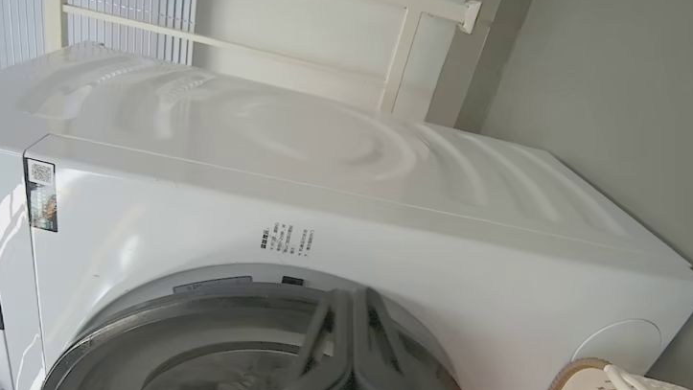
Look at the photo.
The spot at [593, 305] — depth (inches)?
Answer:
19.8
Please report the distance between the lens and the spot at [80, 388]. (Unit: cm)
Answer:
45.3
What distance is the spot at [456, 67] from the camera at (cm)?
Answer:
133.4
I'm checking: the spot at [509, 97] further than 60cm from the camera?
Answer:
Yes
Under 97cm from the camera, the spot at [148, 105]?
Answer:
Yes
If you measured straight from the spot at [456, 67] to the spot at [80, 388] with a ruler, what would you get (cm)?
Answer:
117.9
